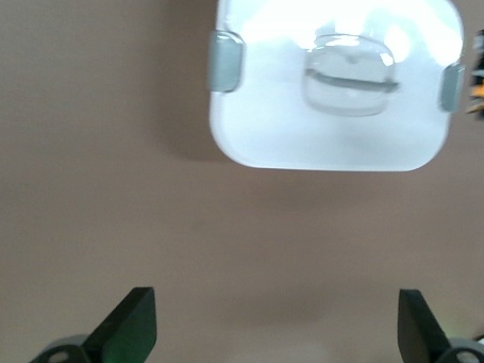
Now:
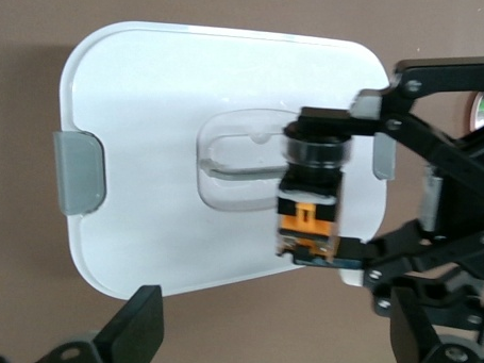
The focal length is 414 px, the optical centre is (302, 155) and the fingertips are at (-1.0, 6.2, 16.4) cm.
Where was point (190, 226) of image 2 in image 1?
[294, 116]
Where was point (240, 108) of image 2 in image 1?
[342, 33]
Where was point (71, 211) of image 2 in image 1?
[217, 88]
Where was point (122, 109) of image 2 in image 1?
[260, 20]
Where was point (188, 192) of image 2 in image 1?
[296, 90]
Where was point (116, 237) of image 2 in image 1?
[243, 114]
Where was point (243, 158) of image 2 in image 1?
[338, 72]
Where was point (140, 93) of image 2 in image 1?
[274, 10]
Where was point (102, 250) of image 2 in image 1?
[233, 121]
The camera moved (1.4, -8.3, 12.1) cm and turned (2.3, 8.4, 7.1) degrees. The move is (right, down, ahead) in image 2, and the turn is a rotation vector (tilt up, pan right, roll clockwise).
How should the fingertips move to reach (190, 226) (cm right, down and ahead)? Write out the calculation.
In image 1: (294, 116)
Lens distortion: small
Without the rotation = (294, 116) rotated by (-2.3, -8.4, -7.1) degrees = (229, 137)
Parallax in y = 137 - 226 = -89 px
Pixels from centre = 137 - 155 = -18 px
Depth = (focal length * move down - pixels from centre * move ahead) / parallax = (414 * (-8.3) - (-18) * 12.1) / (-89) = (-3436.2 - (-217.8)) / (-89) = -3218.4 / (-89) = 36.2 cm
Right of the camera = (x - centre x) * depth / focal length = (190 - 302) * 36.2 / 414 = -9.8 cm
Down from the camera = (y - centre y) * depth / focal length = (226 - 155) * 36.2 / 414 = 6.2 cm
From the fingertips = (right, down, depth) - fingertips = (-9.8, 6.2, 36.2) - (-1.0, 6.2, 16.4) = (-8.8, 0.0, 19.8) cm
Between the fingers? no
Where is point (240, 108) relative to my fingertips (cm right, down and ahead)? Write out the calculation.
In image 1: (342, 33)
Lens distortion: small
Without the rotation = (342, 33) rotated by (-2.3, -8.4, -7.1) degrees = (267, 51)
Parallax in y = 51 - 108 = -57 px
Pixels from centre = 51 - 155 = -104 px
Depth = (focal length * move down - pixels from centre * move ahead) / parallax = (414 * (-8.3) - (-104) * 12.1) / (-57) = (-3436.2 - (-1258.4)) / (-57) = -2177.8 / (-57) = 38.2 cm
Right of the camera = (x - centre x) * depth / focal length = (240 - 302) * 38.2 / 414 = -5.7 cm
Down from the camera = (y - centre y) * depth / focal length = (108 - 155) * 38.2 / 414 = -4.3 cm
From the fingertips = (right, down, depth) - fingertips = (-5.7, -4.3, 38.2) - (-1.0, 6.2, 16.4) = (-4.7, -10.5, 21.8) cm
Between the fingers? no
